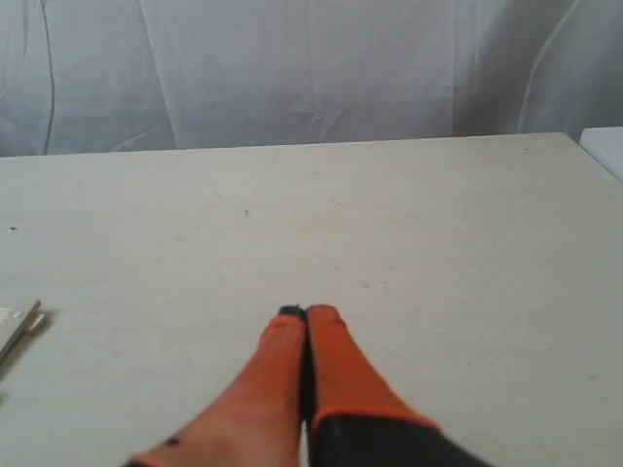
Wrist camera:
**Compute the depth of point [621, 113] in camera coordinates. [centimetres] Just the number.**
75.6

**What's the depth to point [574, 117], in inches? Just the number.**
30.0

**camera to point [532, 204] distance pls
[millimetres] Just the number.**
536

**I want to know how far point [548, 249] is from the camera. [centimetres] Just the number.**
47.0

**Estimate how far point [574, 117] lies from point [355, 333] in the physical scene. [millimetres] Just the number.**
584

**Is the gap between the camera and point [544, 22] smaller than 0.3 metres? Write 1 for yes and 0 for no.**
0

